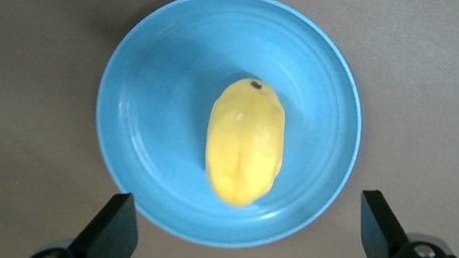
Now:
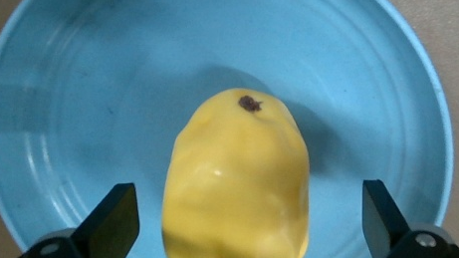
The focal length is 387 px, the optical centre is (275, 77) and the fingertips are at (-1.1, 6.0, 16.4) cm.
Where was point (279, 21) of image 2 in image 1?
[271, 45]
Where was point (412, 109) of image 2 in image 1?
[342, 97]
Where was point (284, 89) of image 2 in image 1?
[271, 83]
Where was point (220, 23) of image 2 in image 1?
[237, 45]
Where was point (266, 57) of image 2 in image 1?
[262, 65]
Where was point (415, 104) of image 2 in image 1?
[343, 95]
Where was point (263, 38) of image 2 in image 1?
[261, 54]
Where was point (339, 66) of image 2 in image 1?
[303, 72]
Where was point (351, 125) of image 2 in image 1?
[309, 106]
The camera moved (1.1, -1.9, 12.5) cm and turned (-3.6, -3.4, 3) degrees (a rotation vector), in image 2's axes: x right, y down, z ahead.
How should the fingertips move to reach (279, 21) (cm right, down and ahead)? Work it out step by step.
In image 1: (271, 45)
Lens distortion: small
With the camera's turn undone = (271, 45) rotated by (3.6, 3.4, -3) degrees = (292, 20)
Disparity in x = 292 - 279 = 13 px
Pixels from centre = 292 - 275 = 17 px
Depth = (focal length * move right - pixels from centre * move ahead) / disparity = (387 * 1.1 - 17 * 12.5) / 13 = (425.7 - 212.5) / 13 = 213.2 / 13 = 16.4 cm
Right of the camera = (x - centre x) * depth / focal length = (279 - 275) * 16.4 / 387 = 0.2 cm
Down from the camera = (y - centre y) * depth / focal length = (21 - 77) * 16.4 / 387 = -2.4 cm
From the fingertips = (right, down, depth) - fingertips = (0.2, -2.4, 16.4) - (-1.1, 6.0, 16.4) = (1.3, -8.4, 0.0) cm
Between the fingers? no
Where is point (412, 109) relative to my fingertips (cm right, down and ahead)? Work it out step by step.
In image 1: (342, 97)
Lens distortion: small
With the camera's turn undone = (342, 97) rotated by (3.6, 3.4, -3) degrees = (366, 69)
Disparity in x = 366 - 412 = -46 px
Pixels from centre = 366 - 275 = 91 px
Depth = (focal length * move right - pixels from centre * move ahead) / disparity = (387 * 1.1 - 91 * 12.5) / (-46) = (425.7 - 1137.5) / (-46) = -711.8 / (-46) = 15.5 cm
Right of the camera = (x - centre x) * depth / focal length = (412 - 275) * 15.5 / 387 = 5.5 cm
Down from the camera = (y - centre y) * depth / focal length = (109 - 77) * 15.5 / 387 = 1.3 cm
From the fingertips = (right, down, depth) - fingertips = (5.5, 1.3, 15.5) - (-1.1, 6.0, 16.4) = (6.6, -4.7, -0.9) cm
Between the fingers? no
